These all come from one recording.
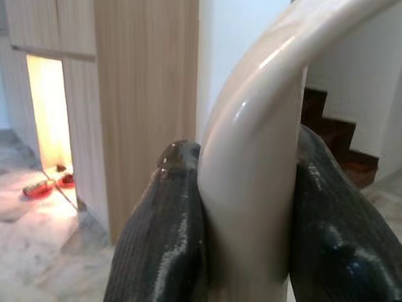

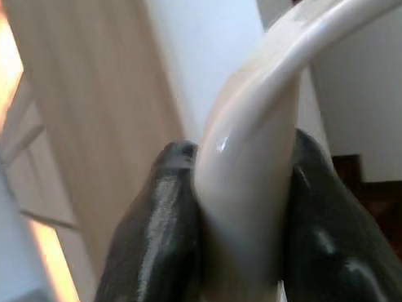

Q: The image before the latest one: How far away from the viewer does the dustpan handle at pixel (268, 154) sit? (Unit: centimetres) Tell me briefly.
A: The dustpan handle at pixel (268, 154) sits about 5.8 cm away.
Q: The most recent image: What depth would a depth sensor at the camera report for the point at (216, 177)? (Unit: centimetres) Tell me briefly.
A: Looks like 6.2 cm.
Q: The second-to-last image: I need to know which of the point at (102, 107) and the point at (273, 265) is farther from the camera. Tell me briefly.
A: It's the point at (102, 107).
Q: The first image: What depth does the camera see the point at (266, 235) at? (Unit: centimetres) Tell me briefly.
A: About 6.7 cm.
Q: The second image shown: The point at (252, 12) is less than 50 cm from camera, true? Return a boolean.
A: false
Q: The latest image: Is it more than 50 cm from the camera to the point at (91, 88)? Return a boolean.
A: true
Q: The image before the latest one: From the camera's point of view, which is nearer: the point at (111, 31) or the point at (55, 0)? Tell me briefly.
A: The point at (111, 31) is in front.
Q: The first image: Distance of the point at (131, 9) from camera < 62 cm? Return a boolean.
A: false
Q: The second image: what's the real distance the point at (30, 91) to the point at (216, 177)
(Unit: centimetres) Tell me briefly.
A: Approximately 91.6 cm.
